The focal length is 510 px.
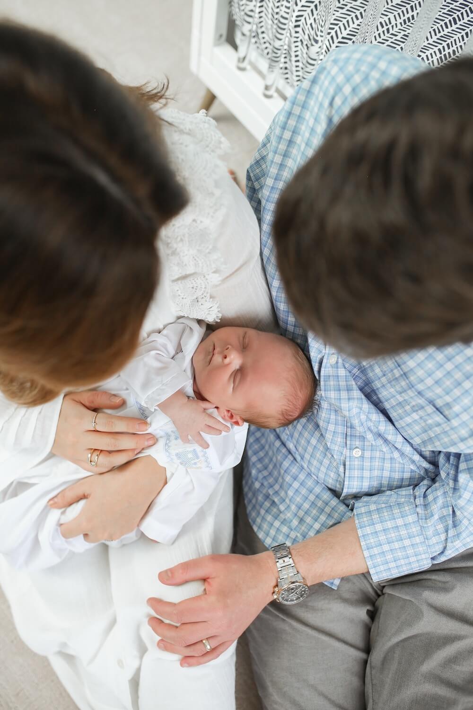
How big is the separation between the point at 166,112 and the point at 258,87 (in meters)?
0.93

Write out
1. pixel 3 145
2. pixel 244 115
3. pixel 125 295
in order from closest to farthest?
pixel 3 145 < pixel 125 295 < pixel 244 115

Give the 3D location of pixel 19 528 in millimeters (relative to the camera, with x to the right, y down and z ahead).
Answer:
(-404, 322, 956)

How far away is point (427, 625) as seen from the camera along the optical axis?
97 cm

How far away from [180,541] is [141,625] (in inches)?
6.7

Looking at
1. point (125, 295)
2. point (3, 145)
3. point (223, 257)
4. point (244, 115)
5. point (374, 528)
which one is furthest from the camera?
point (244, 115)

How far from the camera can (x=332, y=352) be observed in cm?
95

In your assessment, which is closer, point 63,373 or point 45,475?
point 63,373

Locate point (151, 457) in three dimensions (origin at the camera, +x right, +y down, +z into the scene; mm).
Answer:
(-166, 198, 999)

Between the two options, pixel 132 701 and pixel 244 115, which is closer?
pixel 132 701

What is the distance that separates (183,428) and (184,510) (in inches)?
6.8

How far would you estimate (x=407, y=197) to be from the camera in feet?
1.65

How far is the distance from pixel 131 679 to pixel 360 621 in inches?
18.5

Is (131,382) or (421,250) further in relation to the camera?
(131,382)

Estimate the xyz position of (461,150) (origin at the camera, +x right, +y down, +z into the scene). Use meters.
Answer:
(0.21, -0.19, 0.49)

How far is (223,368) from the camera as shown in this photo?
991 millimetres

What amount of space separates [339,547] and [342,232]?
2.24ft

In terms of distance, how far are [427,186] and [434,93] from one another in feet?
0.35

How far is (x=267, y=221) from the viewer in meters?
0.94

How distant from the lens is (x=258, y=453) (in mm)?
1203

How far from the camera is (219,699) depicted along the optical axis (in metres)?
0.98

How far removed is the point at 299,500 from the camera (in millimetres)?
1109

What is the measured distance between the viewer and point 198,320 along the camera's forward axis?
107cm
